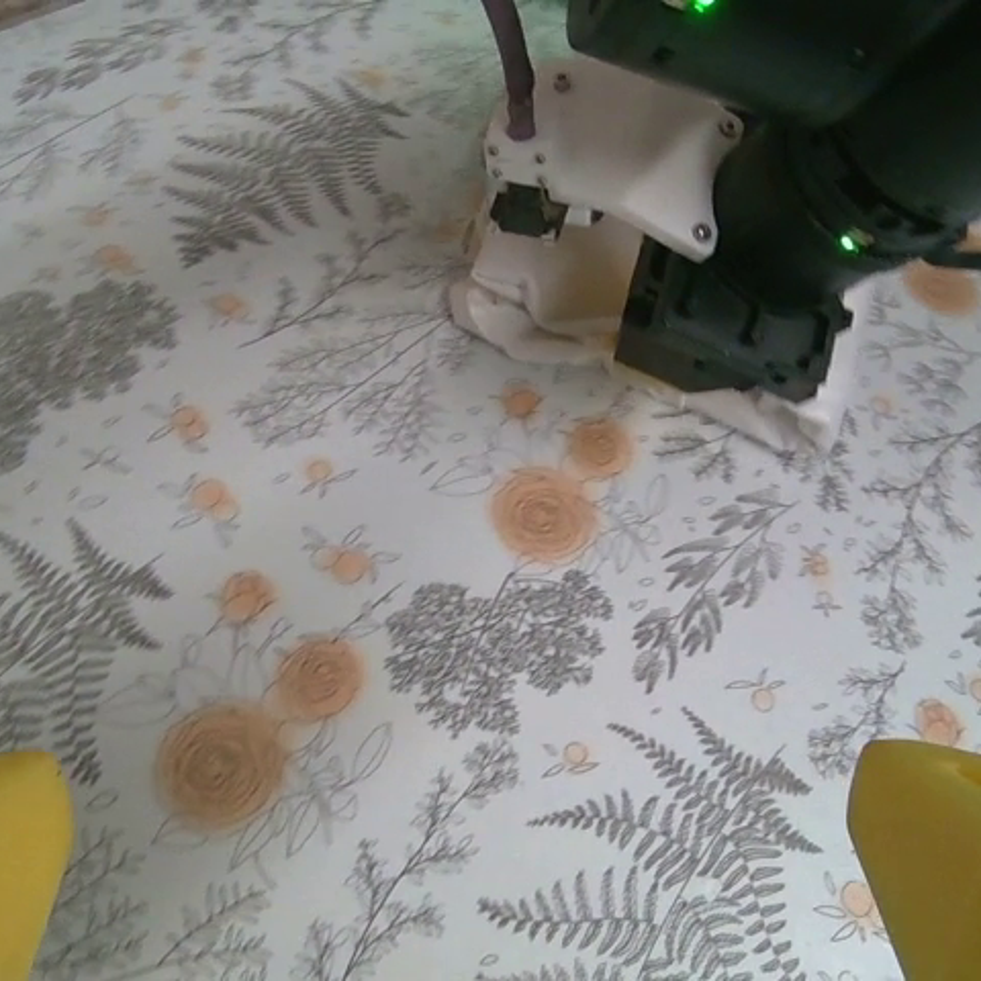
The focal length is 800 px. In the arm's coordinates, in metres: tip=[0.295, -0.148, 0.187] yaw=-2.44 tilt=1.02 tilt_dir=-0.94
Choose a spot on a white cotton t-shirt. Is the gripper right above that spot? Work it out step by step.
White cotton t-shirt: at (489, 323)
Going straight down, the gripper lands at: (402, 907)
Offset right in the image: about 0.033 m
Offset up in the image: about 0.228 m
Image right, in the arm's axes = (cos(yaw), sin(yaw)) = (cos(-2.44), sin(-2.44)) = (-0.764, -0.645)
Image up, in the arm's axes = (-sin(yaw), cos(yaw)) = (0.645, -0.764)
Move = offset right * image right + offset up * image up = 0.033 * (-0.764, -0.645) + 0.228 * (0.645, -0.764) = (0.122, -0.195) m
Goal = tip + move = (0.295, -0.148) + (0.122, -0.195) = (0.417, -0.343) m
Distance to move = sqrt(0.122^2 + (-0.195)^2) = 0.230 m
Lined up (within 0.02 m)? 0.230 >= 0.02, so no
